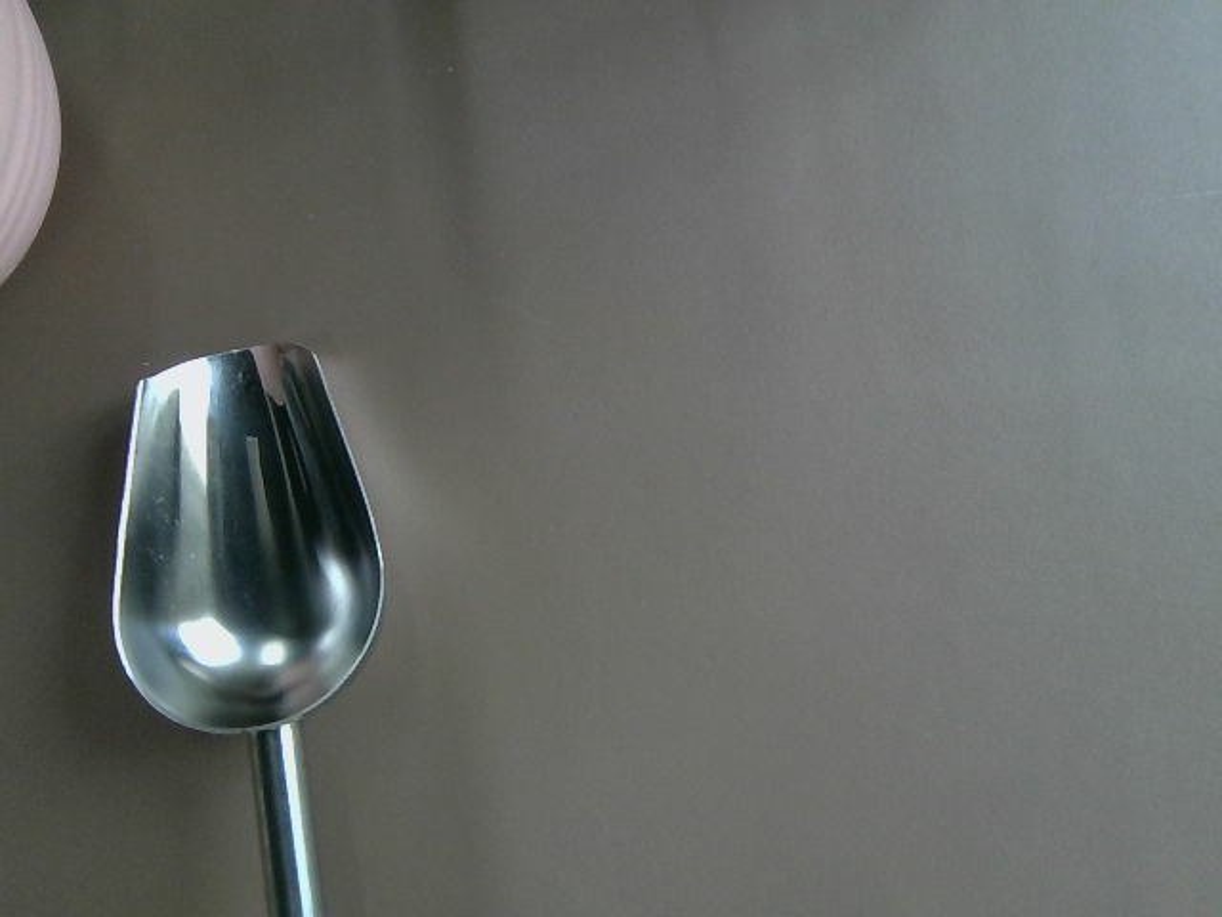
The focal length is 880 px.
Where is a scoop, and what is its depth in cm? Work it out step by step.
Location: (249, 575)
Edges: (113, 631), (377, 631)
Apparent size = 377 - 113 = 264 px
Physical size ≈ 9.2 cm
Depth = focal length × physical size / apparent size = 880 × 9.2 / 264 = 30.7 cm
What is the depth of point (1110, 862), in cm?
35.5
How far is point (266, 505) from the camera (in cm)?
33.0
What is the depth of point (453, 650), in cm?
35.4
